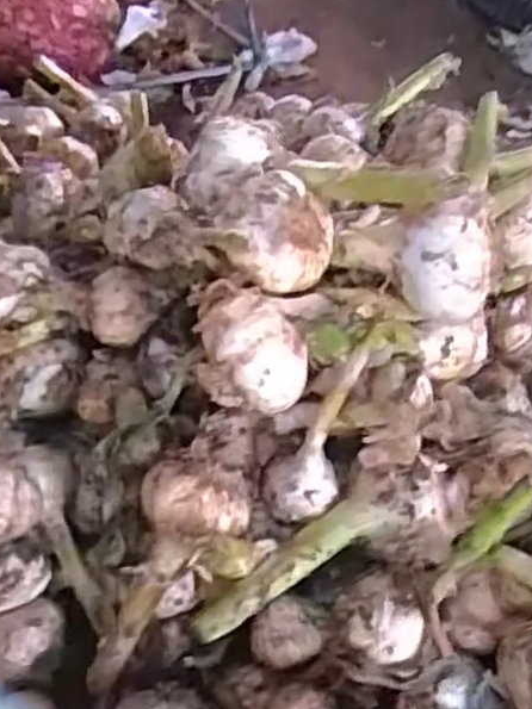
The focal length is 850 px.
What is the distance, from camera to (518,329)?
0.474m

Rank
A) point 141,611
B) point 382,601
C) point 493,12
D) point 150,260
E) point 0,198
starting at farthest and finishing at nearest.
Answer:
point 493,12 → point 0,198 → point 150,260 → point 141,611 → point 382,601

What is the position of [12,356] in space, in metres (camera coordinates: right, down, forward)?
(-0.135, 0.002, 0.467)

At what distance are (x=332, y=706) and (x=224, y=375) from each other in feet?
0.513

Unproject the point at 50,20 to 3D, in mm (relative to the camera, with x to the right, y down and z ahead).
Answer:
(-217, -338, 904)

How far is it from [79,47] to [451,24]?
470 mm

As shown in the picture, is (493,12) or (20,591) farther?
(493,12)

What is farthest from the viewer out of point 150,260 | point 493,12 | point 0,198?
point 493,12

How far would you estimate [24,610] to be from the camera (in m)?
0.413

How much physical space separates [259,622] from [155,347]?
14.6 centimetres

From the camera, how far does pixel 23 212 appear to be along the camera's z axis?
58.6 centimetres

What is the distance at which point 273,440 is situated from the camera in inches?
15.94

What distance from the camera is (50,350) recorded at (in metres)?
0.472

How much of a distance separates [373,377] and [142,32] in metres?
0.744

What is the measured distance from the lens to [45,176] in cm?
58.3

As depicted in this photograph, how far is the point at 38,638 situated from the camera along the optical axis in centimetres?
41.2

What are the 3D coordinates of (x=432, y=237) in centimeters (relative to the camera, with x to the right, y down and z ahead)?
(7.3, -5.0, 36.7)

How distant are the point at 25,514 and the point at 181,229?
15.0 centimetres

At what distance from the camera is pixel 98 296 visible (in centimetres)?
43.9

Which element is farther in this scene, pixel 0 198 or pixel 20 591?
pixel 0 198

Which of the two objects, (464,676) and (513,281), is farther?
(513,281)

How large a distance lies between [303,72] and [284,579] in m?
0.760

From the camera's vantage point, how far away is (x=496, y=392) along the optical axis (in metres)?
0.457
